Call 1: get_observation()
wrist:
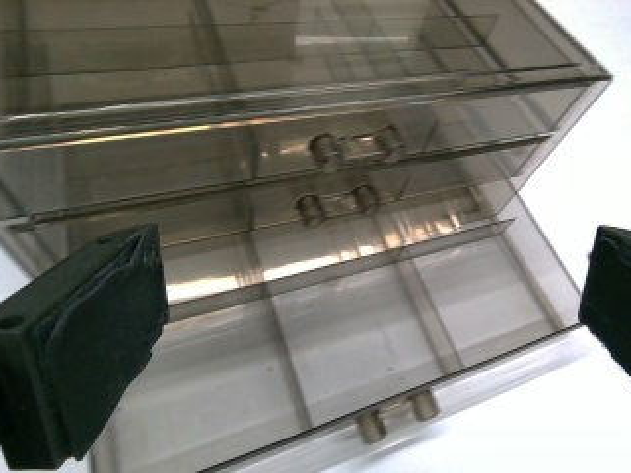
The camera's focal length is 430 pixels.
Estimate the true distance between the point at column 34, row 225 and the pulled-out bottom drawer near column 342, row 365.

13.0 centimetres.

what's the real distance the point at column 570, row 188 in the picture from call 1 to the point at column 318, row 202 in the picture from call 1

20.4 centimetres.

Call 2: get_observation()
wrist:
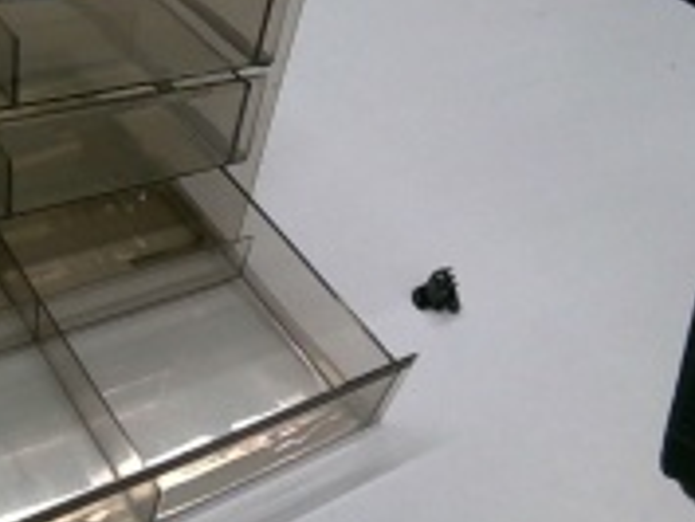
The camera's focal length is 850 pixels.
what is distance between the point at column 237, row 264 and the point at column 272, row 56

7.1 centimetres.

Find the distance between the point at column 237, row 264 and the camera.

27.7 centimetres.

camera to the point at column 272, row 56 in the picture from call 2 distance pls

23.9 centimetres.

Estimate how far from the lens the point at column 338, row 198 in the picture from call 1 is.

17.9 centimetres.

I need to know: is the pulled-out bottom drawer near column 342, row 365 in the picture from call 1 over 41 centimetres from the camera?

No.

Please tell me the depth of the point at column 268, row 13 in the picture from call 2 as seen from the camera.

22.8 centimetres.

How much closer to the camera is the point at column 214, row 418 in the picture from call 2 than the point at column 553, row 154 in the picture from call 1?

6.5 centimetres.

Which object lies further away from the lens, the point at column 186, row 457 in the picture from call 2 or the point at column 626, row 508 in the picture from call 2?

The point at column 626, row 508 in the picture from call 2.

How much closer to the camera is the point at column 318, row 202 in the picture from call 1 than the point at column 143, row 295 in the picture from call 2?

8.2 centimetres.

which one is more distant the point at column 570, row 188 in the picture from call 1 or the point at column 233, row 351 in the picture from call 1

The point at column 570, row 188 in the picture from call 1.

